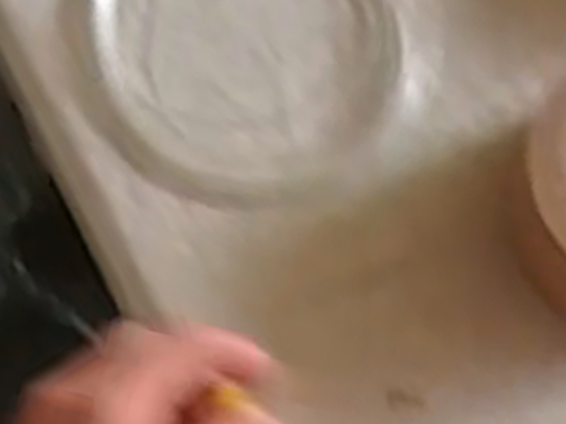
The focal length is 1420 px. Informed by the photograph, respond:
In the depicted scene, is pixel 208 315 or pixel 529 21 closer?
pixel 208 315

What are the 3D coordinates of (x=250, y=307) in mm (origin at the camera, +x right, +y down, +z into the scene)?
(-13, 38, 562)

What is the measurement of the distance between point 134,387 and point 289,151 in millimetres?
160

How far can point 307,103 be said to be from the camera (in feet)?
1.951

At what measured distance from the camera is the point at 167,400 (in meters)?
0.463

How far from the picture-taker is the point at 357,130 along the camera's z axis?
0.591 meters

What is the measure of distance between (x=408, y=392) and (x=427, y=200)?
7.9 cm

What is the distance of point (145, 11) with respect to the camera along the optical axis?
0.608 m

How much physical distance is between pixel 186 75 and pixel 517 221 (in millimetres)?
150

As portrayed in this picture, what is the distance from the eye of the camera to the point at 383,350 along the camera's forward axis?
1.837 ft

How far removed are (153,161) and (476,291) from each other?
0.141 m

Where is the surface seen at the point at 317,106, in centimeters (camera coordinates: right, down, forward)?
(1.5, -4.4, 59.5)

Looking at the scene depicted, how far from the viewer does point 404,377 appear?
556 millimetres

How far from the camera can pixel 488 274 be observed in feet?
1.871

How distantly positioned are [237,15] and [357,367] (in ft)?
0.528

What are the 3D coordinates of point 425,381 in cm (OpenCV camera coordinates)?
(5.5, 6.6, 55.6)

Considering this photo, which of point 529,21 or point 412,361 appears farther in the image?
point 529,21

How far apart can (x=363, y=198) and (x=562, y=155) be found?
84mm

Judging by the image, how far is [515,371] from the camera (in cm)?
56.0

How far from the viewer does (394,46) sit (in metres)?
0.603
